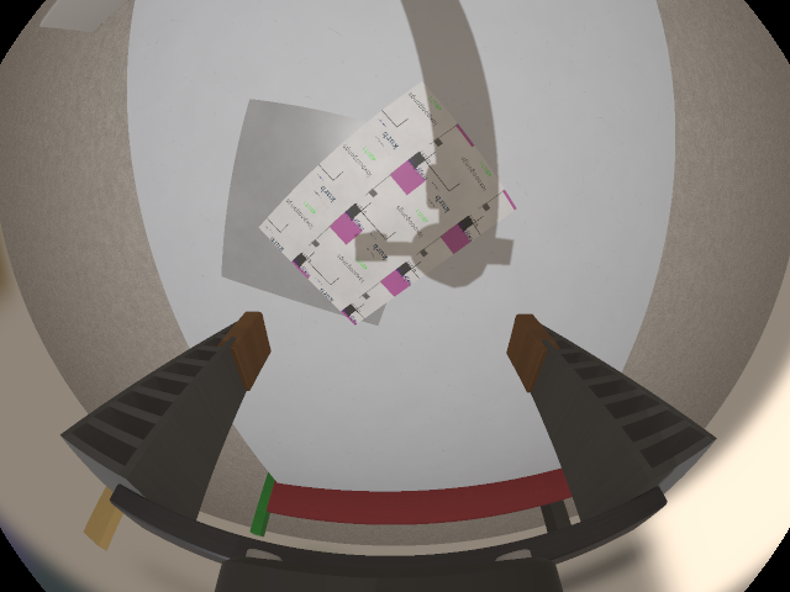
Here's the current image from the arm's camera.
Prompt: how far is the sheet of paper located at column 388, row 205 in front of gripper along the direction its pointing
A. 28.1 cm B. 134.4 cm C. 61.4 cm
Response: A

Prompt: What's the left-right and up-down distance between where the gripper is pointing and the sheet of paper located at column 388, row 205?
Response: 0.2 cm left and 1.3 cm up.

Prompt: how much up/down does the arm need to go, in the gripper's own frame, to face pixel column 409, row 174 straight on
A. 5.4 cm up B. 5.4 cm down
Response: A

Prompt: Pixel column 409, row 174: how far in front of the fingers, along the direction the hand points?
A. 27.9 cm B. 122.3 cm C. 58.4 cm
Response: A

